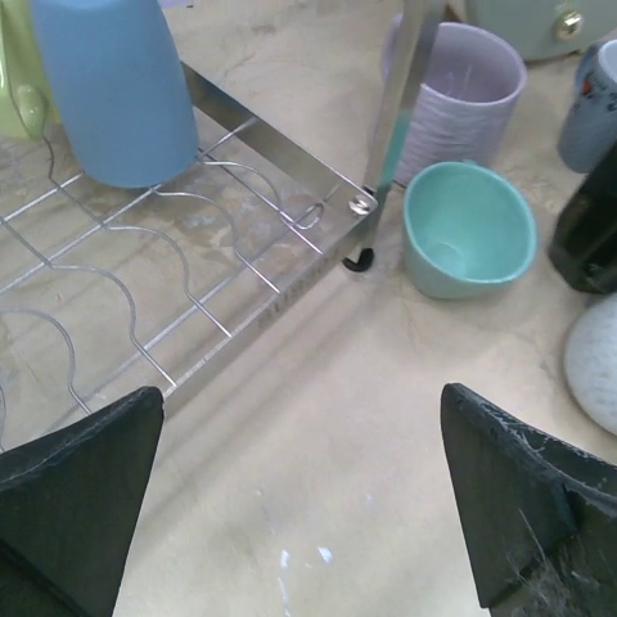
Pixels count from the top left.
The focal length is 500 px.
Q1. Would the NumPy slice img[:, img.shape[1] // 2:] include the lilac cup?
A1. Yes.

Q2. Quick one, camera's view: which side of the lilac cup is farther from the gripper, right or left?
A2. Right.

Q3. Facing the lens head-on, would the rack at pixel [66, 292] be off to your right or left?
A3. Right.

